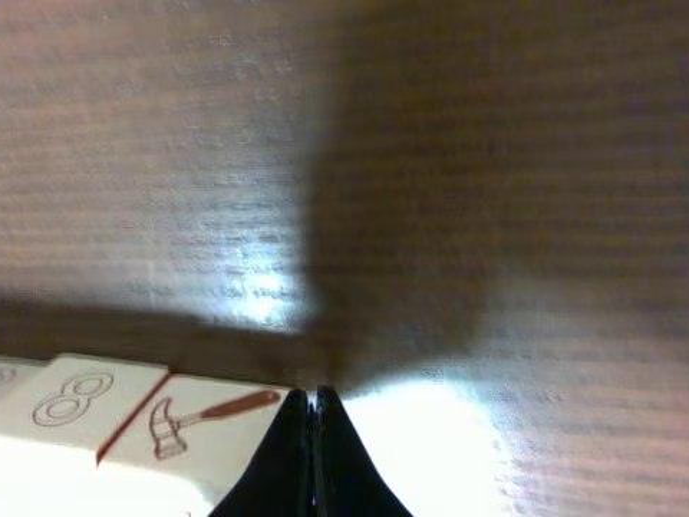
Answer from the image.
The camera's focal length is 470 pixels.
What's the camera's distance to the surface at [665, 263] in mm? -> roughly 83 mm
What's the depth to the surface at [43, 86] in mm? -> roughly 88 mm
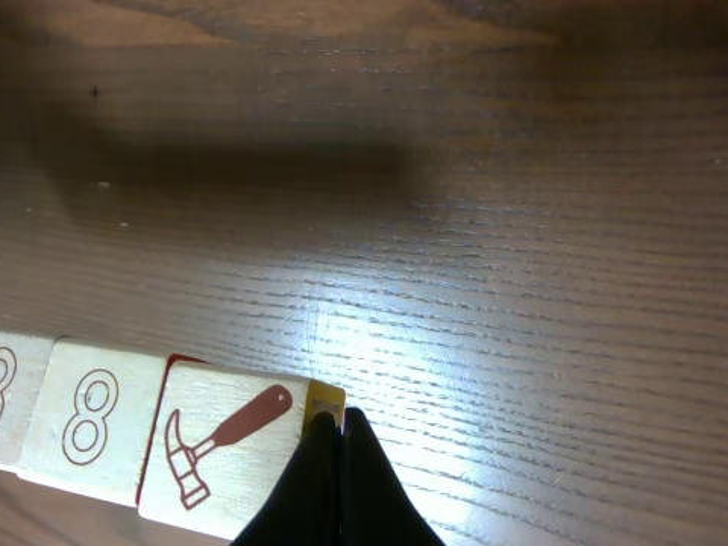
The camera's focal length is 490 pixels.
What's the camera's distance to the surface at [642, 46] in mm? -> roughly 138 mm
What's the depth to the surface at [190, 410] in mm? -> roughly 101 mm
